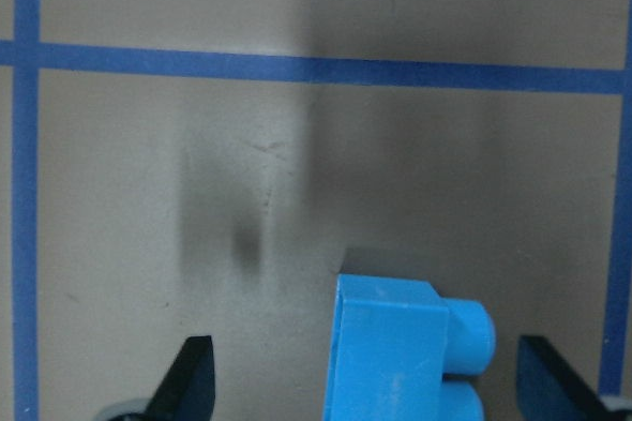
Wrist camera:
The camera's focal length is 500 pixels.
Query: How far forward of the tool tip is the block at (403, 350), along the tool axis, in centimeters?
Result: About 1.2 cm
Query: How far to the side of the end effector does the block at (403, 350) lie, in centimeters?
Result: Right 1.3 cm
